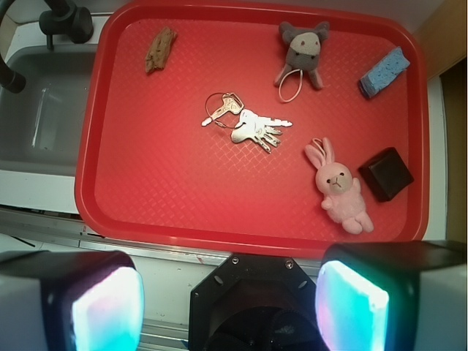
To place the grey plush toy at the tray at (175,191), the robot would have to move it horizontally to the left in the image.
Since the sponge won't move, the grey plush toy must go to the right in the image to meet it.
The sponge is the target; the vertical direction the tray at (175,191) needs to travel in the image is up.
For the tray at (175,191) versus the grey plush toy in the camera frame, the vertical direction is down.
